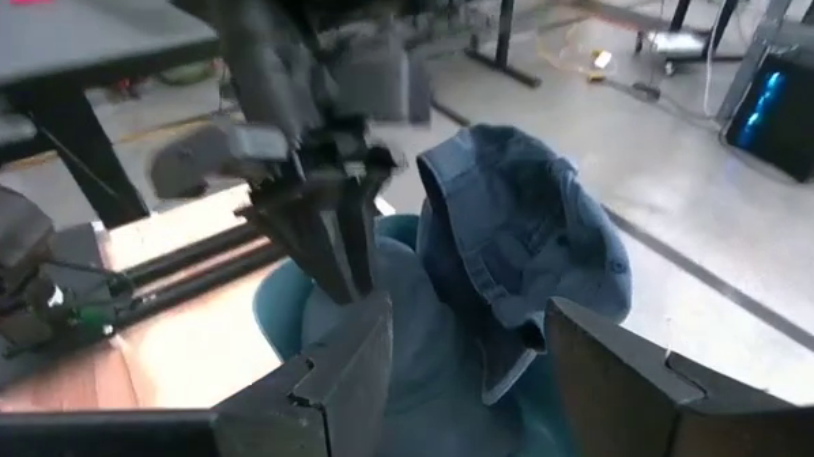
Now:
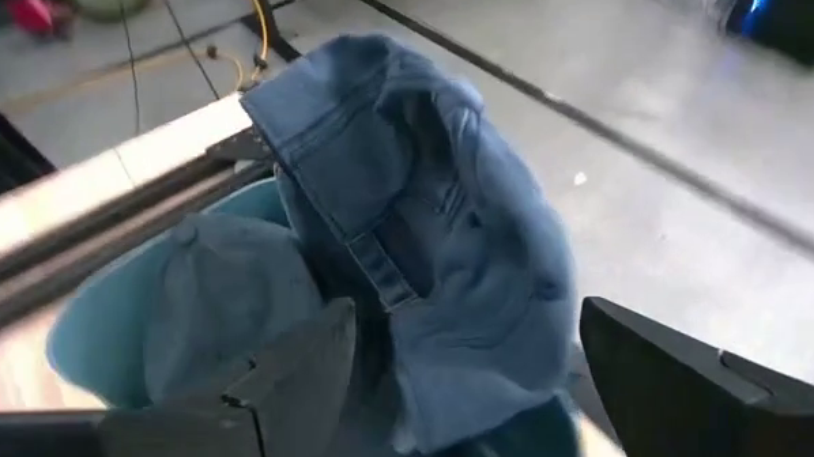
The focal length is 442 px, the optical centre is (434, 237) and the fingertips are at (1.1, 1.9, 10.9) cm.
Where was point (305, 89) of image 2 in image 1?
[458, 152]
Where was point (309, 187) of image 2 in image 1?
[453, 213]
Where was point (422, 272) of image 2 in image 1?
[512, 278]
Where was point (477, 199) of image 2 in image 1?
[574, 223]
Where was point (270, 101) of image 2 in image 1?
[439, 157]
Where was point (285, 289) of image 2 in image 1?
[412, 286]
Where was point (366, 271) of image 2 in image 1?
[471, 276]
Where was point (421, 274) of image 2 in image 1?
[511, 279]
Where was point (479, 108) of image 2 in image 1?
[576, 171]
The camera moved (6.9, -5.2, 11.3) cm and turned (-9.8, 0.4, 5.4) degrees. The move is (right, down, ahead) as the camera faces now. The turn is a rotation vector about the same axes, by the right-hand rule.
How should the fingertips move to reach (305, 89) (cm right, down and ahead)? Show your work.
In image 1: (458, 152)
Lens distortion: small
With the camera's turn undone = (458, 152) rotated by (9.8, -0.4, -5.4) degrees = (444, 68)
Disparity in x = 444 - 305 = 139 px
Pixels from centre = 444 - 434 = 10 px
Depth = (focal length * move right - pixels from centre * move ahead) / disparity = (442 * 6.9 - 10 * 11.3) / 139 = (3049.8 - 113) / 139 = 2936.8 / 139 = 21.1 cm
Right of the camera = (x - centre x) * depth / focal length = (305 - 434) * 21.1 / 442 = -6.2 cm
Down from the camera = (y - centre y) * depth / focal length = (89 - 237) * 21.1 / 442 = -7.1 cm
Offset = (right, down, depth) - fingertips = (-6.2, -7.1, 21.1) - (1.1, 1.9, 10.9) = (-7.3, -9.0, 10.2) cm
Between the fingers? no
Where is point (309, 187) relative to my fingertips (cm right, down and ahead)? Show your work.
In image 1: (453, 213)
Lens distortion: small
With the camera's turn undone = (453, 213) rotated by (9.8, -0.4, -5.4) degrees = (444, 134)
Disparity in x = 444 - 309 = 135 px
Pixels from centre = 444 - 434 = 10 px
Depth = (focal length * move right - pixels from centre * move ahead) / disparity = (442 * 6.9 - 10 * 11.3) / 135 = (3049.8 - 113) / 135 = 2936.8 / 135 = 21.8 cm
Right of the camera = (x - centre x) * depth / focal length = (309 - 434) * 21.8 / 442 = -6.2 cm
Down from the camera = (y - centre y) * depth / focal length = (187 - 237) * 21.8 / 442 = -2.5 cm
Offset = (right, down, depth) - fingertips = (-6.2, -2.5, 21.8) - (1.1, 1.9, 10.9) = (-7.3, -4.4, 10.9) cm
Between the fingers? no
